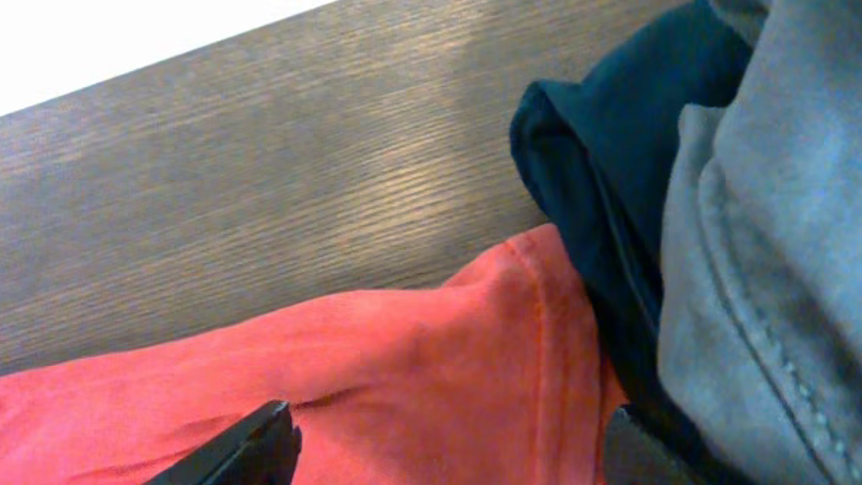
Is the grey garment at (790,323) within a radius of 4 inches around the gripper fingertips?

yes

